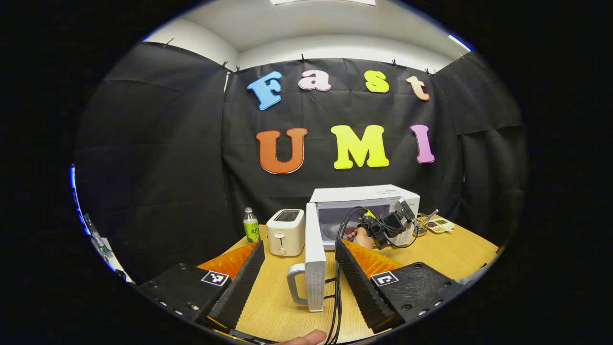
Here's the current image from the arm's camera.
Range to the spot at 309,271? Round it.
~7 in

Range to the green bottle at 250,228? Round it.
~23 in

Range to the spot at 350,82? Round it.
~35 in

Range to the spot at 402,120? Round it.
~34 in

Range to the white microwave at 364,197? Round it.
~21 in

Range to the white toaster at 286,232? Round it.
~20 in

